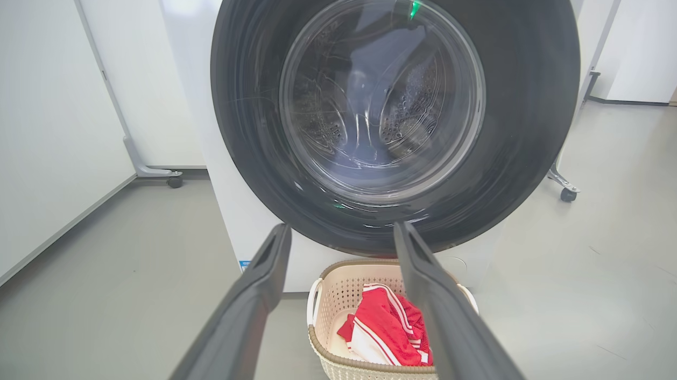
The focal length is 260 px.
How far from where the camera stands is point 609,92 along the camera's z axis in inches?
94.49

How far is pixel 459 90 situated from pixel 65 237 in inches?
46.76

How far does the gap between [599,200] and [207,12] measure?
1.41 metres

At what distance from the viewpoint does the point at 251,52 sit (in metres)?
0.35

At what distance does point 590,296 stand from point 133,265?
1200 mm

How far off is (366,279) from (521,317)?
1.196 ft

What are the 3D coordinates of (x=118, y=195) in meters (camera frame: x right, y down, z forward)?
(-0.883, 0.023, 1.037)

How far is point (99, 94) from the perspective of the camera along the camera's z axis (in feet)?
2.74

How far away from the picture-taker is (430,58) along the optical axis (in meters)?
0.38

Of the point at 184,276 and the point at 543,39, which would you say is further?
the point at 184,276

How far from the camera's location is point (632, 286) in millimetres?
652

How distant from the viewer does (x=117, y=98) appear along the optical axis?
0.91 meters

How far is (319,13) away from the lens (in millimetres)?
347

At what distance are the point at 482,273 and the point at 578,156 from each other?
1.29 meters

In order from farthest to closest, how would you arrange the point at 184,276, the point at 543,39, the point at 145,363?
1. the point at 184,276
2. the point at 145,363
3. the point at 543,39

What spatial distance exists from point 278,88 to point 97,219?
3.097 ft

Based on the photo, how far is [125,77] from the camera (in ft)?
2.85

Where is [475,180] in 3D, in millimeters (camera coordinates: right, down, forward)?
(198, -12, 381)

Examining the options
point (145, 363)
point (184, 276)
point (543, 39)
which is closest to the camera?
point (543, 39)

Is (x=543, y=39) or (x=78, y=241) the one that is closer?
(x=543, y=39)

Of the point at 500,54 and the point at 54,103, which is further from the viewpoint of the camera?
the point at 54,103

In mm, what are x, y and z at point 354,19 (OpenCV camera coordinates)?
(23, -235, 356)

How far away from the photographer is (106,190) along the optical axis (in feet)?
2.91
